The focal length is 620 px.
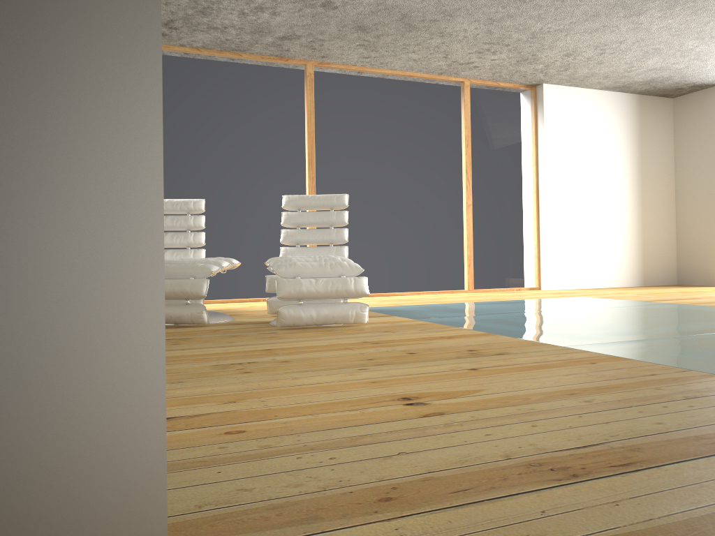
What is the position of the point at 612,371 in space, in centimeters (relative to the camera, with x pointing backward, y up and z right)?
(-218, -43, 90)

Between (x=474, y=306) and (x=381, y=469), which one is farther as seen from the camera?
(x=474, y=306)

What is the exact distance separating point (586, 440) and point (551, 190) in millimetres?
6325

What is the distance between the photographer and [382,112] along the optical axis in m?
6.68

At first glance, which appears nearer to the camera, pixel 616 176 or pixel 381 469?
pixel 381 469

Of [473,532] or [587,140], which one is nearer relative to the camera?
[473,532]

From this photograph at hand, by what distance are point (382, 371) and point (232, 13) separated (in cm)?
388

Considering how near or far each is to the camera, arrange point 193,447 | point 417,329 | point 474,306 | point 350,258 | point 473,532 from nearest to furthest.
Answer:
1. point 473,532
2. point 193,447
3. point 417,329
4. point 474,306
5. point 350,258

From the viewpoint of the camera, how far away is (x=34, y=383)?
1.58ft

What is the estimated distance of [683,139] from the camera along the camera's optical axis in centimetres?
798

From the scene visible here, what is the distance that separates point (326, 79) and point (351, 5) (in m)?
1.51

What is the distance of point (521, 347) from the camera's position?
2800 mm

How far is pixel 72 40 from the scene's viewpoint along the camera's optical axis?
496mm

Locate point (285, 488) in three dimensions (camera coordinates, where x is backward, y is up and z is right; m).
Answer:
(-1.12, -0.43, -0.13)

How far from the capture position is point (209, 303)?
19.4 feet

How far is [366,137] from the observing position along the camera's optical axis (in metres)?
6.60

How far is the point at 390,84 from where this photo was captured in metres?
6.72

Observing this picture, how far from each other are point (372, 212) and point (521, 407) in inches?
197

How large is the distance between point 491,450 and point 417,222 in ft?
18.2

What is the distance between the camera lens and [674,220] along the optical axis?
810 centimetres

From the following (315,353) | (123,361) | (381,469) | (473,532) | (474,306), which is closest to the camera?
(123,361)

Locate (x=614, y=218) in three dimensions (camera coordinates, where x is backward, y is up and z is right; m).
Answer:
(-7.71, 0.38, 3.21)

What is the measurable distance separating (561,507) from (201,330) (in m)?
2.95
